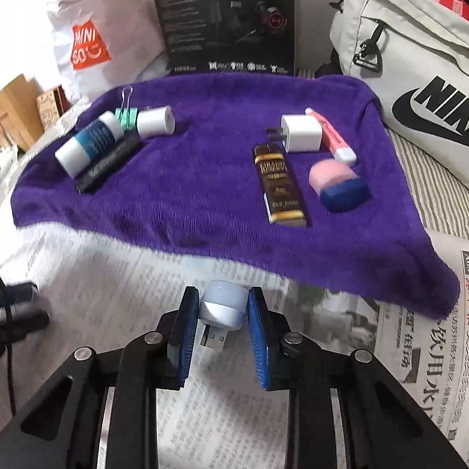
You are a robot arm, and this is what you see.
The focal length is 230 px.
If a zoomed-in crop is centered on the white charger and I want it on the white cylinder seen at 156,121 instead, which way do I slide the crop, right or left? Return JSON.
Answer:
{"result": "left"}
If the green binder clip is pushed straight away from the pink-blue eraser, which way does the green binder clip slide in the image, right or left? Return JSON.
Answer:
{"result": "left"}
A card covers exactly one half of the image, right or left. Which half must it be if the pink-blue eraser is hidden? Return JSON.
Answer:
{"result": "right"}
